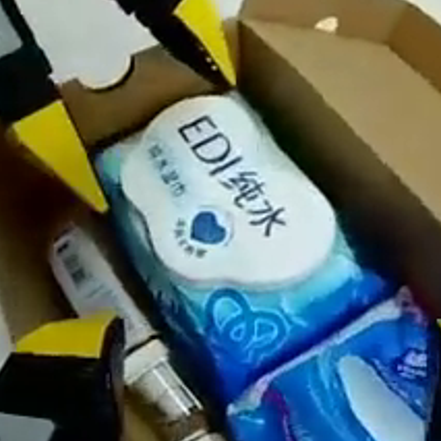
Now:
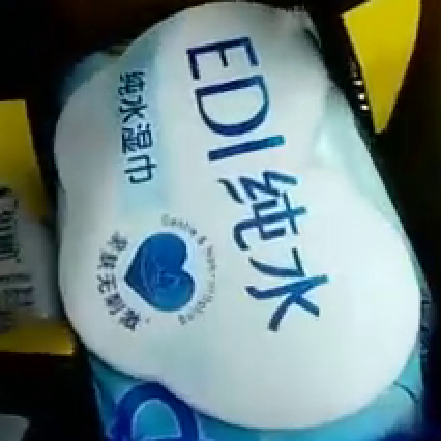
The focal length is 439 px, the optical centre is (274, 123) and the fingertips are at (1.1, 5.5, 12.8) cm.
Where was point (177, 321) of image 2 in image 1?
[223, 246]
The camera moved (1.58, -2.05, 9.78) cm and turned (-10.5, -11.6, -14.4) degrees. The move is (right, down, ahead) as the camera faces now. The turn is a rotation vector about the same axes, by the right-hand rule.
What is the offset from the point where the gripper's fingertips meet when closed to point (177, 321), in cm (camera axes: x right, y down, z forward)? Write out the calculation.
Match in image 1: (223, 246)
Lens distortion: noticeable, but triangulation still works here
Corrected for the turn = (223, 246) rotated by (10.5, 11.6, 14.4) degrees = (294, 158)
Parallax in y = 158 - 321 = -163 px
Pixels from centre = 158 - 123 = 35 px
Depth = (focal length * move down - pixels from centre * move ahead) / parallax = (439 * (-2.05) - 35 * 9.78) / (-163) = (-899.95 - 342.3) / (-163) = -1242.25 / (-163) = 7.6 cm
Right of the camera ≈ -1.9 cm
Down from the camera ≈ 3.8 cm
Offset = (right, down, depth) - fingertips = (-1.9, 3.8, 7.6) - (1.1, 5.5, 12.8) = (-3.0, -1.7, -5.2) cm
If I closed now, would that point be between the fingertips? no
